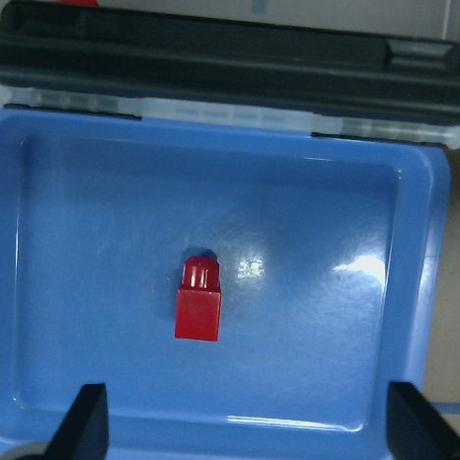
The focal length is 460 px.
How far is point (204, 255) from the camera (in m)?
0.347
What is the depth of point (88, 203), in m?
0.341
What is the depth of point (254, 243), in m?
0.347
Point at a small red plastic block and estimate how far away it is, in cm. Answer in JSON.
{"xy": [196, 311], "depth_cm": 31.8}
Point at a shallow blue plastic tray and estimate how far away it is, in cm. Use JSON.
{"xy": [330, 382], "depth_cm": 36.1}
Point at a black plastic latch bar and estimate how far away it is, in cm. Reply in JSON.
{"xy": [221, 59], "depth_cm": 16.6}
